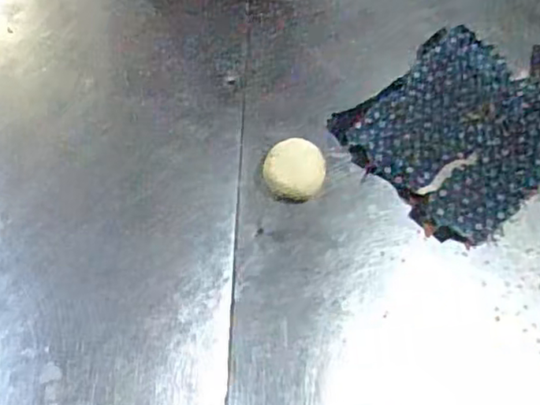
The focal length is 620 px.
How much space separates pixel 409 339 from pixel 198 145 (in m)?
0.302

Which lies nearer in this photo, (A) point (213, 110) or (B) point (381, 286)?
(B) point (381, 286)

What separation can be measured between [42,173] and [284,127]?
279 millimetres

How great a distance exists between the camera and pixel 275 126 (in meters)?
0.725

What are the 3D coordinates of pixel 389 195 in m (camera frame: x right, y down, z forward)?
(0.124, -0.007, 0.692)

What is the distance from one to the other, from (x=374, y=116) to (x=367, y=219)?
131mm

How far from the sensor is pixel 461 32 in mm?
821

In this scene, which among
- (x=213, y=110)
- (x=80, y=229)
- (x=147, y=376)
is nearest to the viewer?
(x=147, y=376)

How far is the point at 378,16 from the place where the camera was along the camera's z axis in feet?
2.735

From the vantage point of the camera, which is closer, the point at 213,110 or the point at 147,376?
the point at 147,376

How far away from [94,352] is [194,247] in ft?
0.486

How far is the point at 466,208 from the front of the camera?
27.36 inches

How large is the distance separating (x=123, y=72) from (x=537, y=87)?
48.7cm

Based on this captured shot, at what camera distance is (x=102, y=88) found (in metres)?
0.720

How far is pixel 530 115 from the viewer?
2.502 ft

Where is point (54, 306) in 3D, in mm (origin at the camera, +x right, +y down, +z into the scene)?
(-210, 102, 573)

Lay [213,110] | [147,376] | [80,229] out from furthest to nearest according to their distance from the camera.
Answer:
[213,110] → [80,229] → [147,376]

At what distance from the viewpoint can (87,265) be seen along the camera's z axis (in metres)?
0.602

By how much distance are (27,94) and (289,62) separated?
320 millimetres

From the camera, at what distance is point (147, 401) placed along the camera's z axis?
21.46 inches

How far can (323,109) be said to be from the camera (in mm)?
738

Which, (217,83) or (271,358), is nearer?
(271,358)

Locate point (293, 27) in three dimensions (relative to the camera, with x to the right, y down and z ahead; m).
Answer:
(0.027, -0.221, 0.806)
